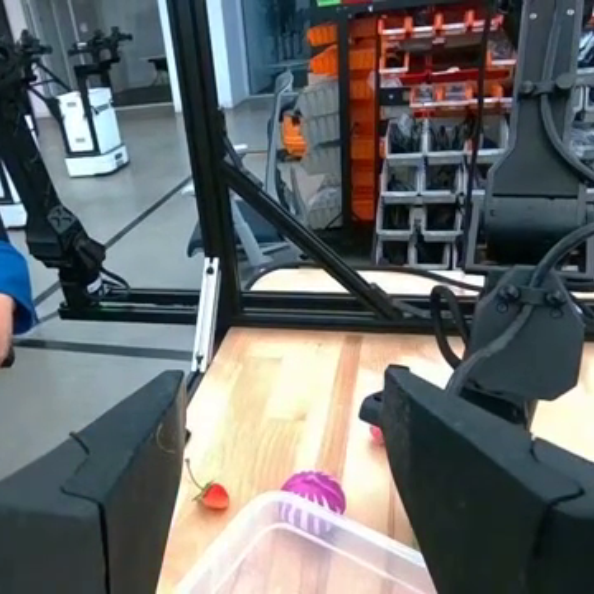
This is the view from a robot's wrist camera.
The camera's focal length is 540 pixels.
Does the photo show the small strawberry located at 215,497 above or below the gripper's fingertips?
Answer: Below
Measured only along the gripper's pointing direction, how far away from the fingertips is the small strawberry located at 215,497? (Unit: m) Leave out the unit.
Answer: 0.286
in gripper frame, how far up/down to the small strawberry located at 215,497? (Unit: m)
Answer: down by 0.276
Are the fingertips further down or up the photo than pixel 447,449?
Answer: Up
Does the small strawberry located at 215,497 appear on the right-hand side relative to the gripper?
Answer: No
